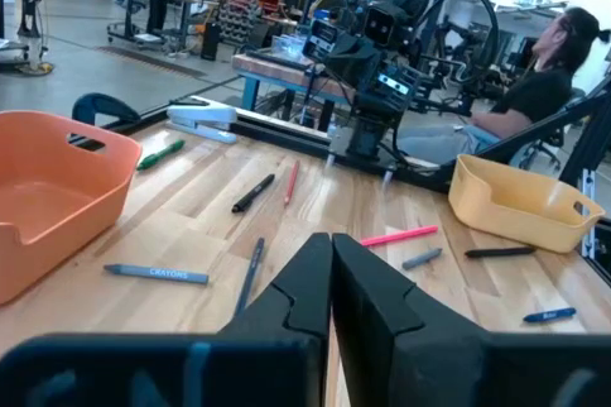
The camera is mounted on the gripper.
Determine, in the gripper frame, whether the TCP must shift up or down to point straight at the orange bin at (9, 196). down
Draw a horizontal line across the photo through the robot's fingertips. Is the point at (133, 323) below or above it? below
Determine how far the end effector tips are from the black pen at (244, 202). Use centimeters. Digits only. 41.0
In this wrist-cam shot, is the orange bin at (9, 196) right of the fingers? no
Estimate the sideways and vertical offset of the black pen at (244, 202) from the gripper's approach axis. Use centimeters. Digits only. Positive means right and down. [-8.0, 14.2]
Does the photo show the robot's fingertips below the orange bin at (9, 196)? yes
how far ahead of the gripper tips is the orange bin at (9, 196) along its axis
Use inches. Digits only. 10.8
